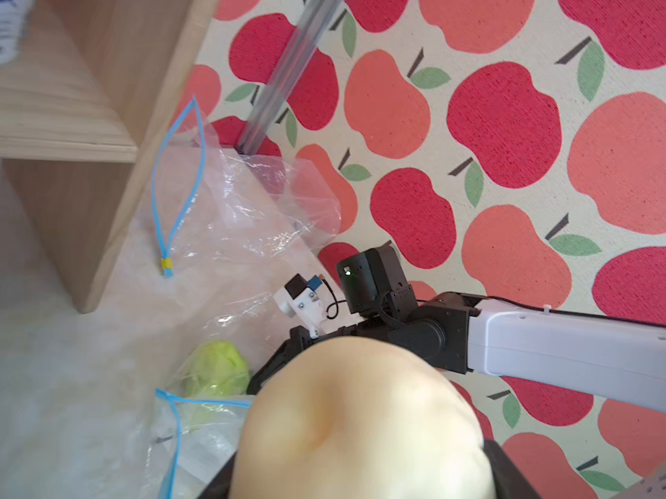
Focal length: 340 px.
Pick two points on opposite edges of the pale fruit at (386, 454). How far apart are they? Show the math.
Physical size: about 5.6 cm
Edges: (236, 454), (484, 454)
Size in the image = 484 - 236 = 248 px
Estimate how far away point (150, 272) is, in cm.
42.3
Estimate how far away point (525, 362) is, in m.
0.273
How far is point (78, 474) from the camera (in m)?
0.280
